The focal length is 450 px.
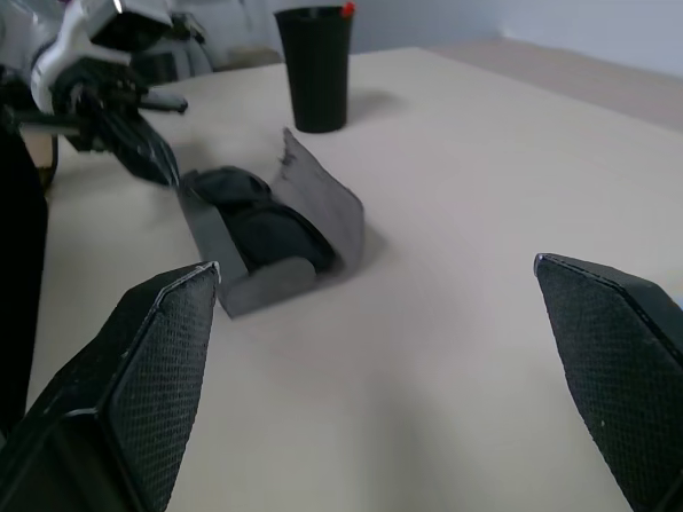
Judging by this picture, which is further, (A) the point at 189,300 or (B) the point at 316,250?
(B) the point at 316,250

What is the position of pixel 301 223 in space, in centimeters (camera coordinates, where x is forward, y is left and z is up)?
(31.2, 2.7, 2.2)

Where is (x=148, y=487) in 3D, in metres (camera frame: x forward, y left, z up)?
(0.064, 0.028, -0.033)

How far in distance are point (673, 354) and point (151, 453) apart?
0.074m

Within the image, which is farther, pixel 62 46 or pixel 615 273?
pixel 62 46

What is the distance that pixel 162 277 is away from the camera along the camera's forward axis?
0.083 m

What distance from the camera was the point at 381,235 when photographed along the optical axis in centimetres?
34.1

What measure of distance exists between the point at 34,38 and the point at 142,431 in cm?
40.2

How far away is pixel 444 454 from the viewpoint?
196 millimetres

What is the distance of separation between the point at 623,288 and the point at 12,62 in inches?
17.69

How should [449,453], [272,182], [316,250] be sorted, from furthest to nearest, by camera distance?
[272,182] → [316,250] → [449,453]

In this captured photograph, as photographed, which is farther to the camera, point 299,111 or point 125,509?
point 299,111

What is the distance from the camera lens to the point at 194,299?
0.085 metres

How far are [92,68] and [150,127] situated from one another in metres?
0.057

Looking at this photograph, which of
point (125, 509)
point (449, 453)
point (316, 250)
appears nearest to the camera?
point (125, 509)

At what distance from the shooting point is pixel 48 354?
0.268 meters

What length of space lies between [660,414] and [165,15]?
1.110 ft

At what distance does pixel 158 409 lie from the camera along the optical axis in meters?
0.068

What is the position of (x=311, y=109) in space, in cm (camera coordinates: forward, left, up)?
(49.4, 3.3, 16.1)

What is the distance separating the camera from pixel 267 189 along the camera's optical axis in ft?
1.180

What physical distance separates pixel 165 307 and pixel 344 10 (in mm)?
471

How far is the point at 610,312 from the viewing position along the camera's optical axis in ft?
0.247

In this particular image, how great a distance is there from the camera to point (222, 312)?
0.288 meters
